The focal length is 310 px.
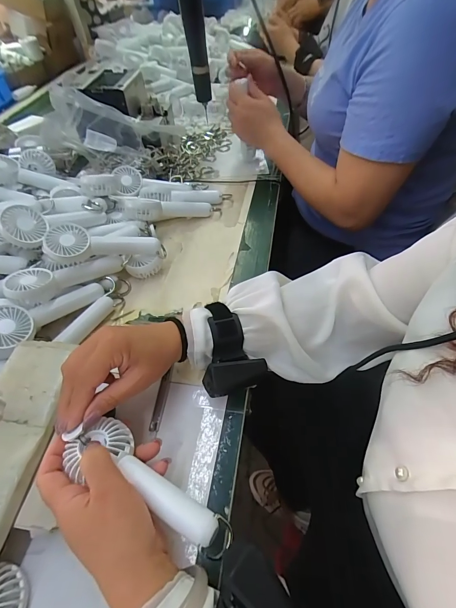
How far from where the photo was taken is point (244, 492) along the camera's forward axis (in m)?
0.898

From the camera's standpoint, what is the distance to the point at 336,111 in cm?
49.6

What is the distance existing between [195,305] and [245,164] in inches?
15.75

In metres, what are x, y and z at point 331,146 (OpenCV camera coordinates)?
(0.181, -0.277, 0.554)

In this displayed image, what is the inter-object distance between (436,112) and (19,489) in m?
0.611

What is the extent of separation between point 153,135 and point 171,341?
1.608 feet

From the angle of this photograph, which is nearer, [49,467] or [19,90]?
[49,467]

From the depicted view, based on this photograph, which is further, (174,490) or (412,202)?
(412,202)

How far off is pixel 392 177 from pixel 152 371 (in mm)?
430

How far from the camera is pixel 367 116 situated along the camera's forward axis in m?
0.430

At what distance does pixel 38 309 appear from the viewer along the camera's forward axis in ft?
1.292

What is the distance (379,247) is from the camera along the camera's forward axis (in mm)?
612

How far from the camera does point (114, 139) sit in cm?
62.8

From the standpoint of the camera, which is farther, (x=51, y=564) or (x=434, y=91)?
(x=434, y=91)

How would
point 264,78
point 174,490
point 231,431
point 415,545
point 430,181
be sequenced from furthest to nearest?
point 264,78
point 430,181
point 231,431
point 174,490
point 415,545

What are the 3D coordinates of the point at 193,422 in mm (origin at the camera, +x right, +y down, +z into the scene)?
(-38, 131, 348)

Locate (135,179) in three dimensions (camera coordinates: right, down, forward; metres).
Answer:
(-0.175, -0.234, 0.592)

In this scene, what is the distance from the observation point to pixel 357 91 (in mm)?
436

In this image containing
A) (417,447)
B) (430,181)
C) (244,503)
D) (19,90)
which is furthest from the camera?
(19,90)

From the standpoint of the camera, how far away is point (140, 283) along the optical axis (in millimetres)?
477

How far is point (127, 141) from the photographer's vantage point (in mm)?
624

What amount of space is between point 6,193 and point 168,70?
24.17 inches

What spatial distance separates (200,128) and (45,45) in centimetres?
89.0
